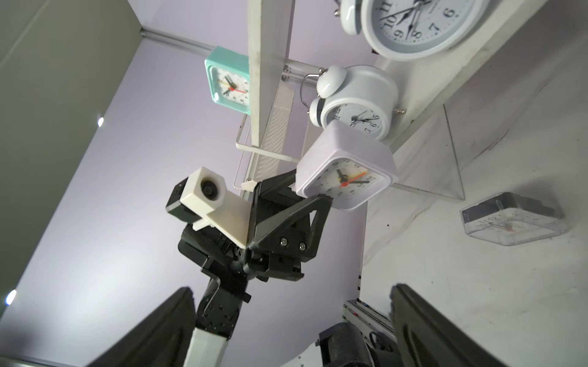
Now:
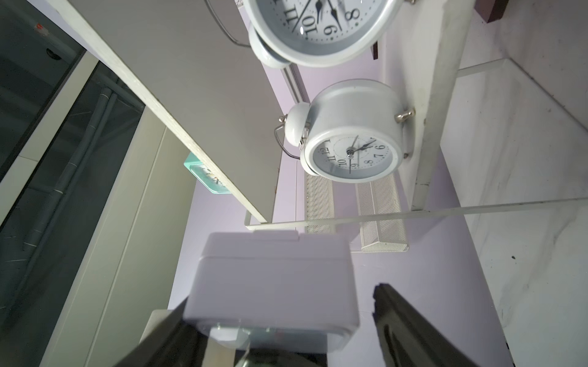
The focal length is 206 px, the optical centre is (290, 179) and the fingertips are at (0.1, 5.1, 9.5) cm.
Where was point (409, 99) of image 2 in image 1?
[403, 102]
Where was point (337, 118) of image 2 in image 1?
[365, 92]
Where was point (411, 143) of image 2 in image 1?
[390, 130]
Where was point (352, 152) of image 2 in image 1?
[355, 120]
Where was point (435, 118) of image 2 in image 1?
[418, 122]
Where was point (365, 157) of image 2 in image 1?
[358, 127]
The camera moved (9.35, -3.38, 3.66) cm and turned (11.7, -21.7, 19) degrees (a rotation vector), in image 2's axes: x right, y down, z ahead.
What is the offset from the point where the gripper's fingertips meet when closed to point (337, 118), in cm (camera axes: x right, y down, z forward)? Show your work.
In image 1: (365, 92)
Lens distortion: small
Without the rotation = (365, 92) rotated by (-11.7, 21.7, -19) degrees = (426, 90)
Shift in x = 426 - 337 = 89 px
Pixels from centre = 426 - 290 = 136 px
Depth = (focal length * move right - pixels from centre * move ahead) / shift = (206 * 9.35 - 136 * 3.66) / 89 = (1926.1 - 497.76) / 89 = 1428.34 / 89 = 16.0 cm
Right of the camera ~ 3.6 cm
Down from the camera ~ -4.5 cm
From the fingertips = (right, down, depth) - fingertips = (3.6, -4.5, 16.0) - (0.1, 5.1, 9.5) = (3.5, -9.6, 6.5) cm
Between the fingers? no
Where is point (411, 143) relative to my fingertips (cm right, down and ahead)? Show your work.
In image 1: (390, 130)
Lens distortion: small
Without the rotation = (390, 130) rotated by (-11.7, 21.7, -19) degrees = (481, 113)
Shift in x = 481 - 411 = 70 px
Pixels from centre = 481 - 290 = 191 px
Depth = (focal length * move right - pixels from centre * move ahead) / shift = (206 * 9.35 - 191 * 3.66) / 70 = (1926.1 - 699.06) / 70 = 1227.04 / 70 = 17.5 cm
Right of the camera ~ 10.2 cm
Down from the camera ~ -2.9 cm
From the fingertips = (right, down, depth) - fingertips = (10.2, -2.9, 17.5) - (0.1, 5.1, 9.5) = (10.1, -8.0, 8.0) cm
Between the fingers? no
